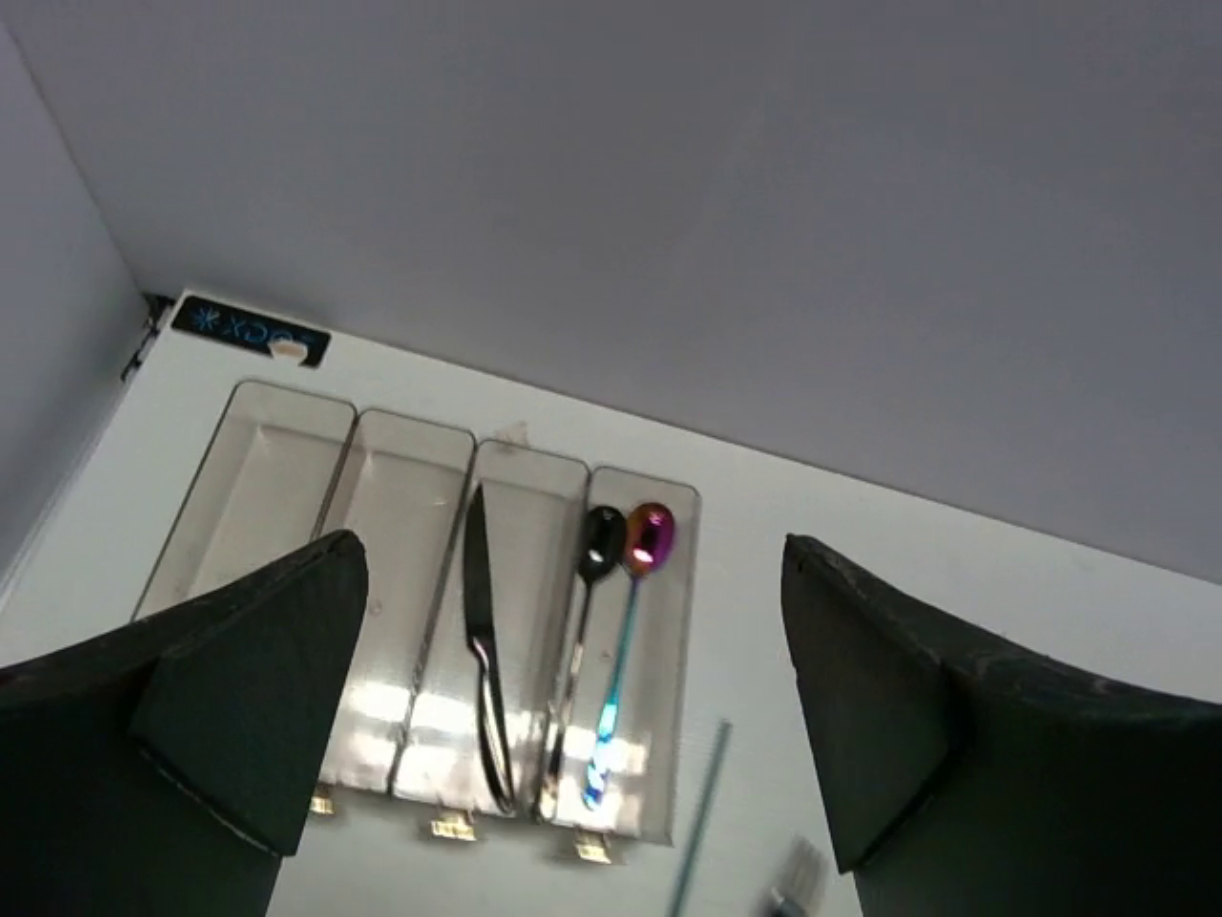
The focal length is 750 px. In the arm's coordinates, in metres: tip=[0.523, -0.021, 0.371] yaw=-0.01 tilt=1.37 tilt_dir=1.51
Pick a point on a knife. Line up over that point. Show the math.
Knife: at (478, 572)
Going straight down, the gripper lands at: (447, 754)
Error right in the picture ≈ 0.010 m
Error up in the picture ≈ 0.119 m
Picture right, in the arm's axes = (cos(yaw), sin(yaw)) = (cos(-0.01), sin(-0.01)) = (1.000, -0.010)
Picture up, in the arm's axes = (-sin(yaw), cos(yaw)) = (0.010, 1.000)
Move = error right × picture right + error up × picture up = 0.010 × (1.000, -0.010) + 0.119 × (0.010, 1.000) = (0.011, 0.119) m
Goal = tip + move = (0.523, -0.021) + (0.011, 0.119) = (0.534, 0.098) m
Distance to move = √(0.011² + 0.119²) = 0.120 m
Lined up before moving (within 0.02 m)? 0.120 ≥ 0.02, so no
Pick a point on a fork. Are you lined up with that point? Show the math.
Fork: at (799, 879)
Going straight down, the gripper lands at: (447, 754)
Error right in the picture ≈ 0.230 m
Error up in the picture ≈ -0.070 m
Picture right, in the arm's axes = (cos(yaw), sin(yaw)) = (cos(-0.01), sin(-0.01)) = (1.000, -0.010)
Picture up, in the arm's axes = (-sin(yaw), cos(yaw)) = (0.010, 1.000)
Move = error right × picture right + error up × picture up = 0.230 × (1.000, -0.010) + (-0.070) × (0.010, 1.000) = (0.229, -0.072) m
Goal = tip + move = (0.523, -0.021) + (0.229, -0.072) = (0.752, -0.093) m
Distance to move = √(0.229² + (-0.072)²) = 0.240 m
Lined up (within 0.02 m)? 0.240 ≥ 0.02, so no
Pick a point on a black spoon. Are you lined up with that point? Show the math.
Black spoon: at (604, 533)
Going straight down, the gripper lands at: (447, 754)
Error right in the picture ≈ 0.094 m
Error up in the picture ≈ 0.148 m
Picture right, in the arm's axes = (cos(yaw), sin(yaw)) = (cos(-0.01), sin(-0.01)) = (1.000, -0.010)
Picture up, in the arm's axes = (-sin(yaw), cos(yaw)) = (0.010, 1.000)
Move = error right × picture right + error up × picture up = 0.094 × (1.000, -0.010) + 0.148 × (0.010, 1.000) = (0.095, 0.147) m
Goal = tip + move = (0.523, -0.021) + (0.095, 0.147) = (0.618, 0.126) m
Distance to move = √(0.095² + 0.147²) = 0.175 m
Lined up (within 0.02 m)? 0.175 ≥ 0.02, so no
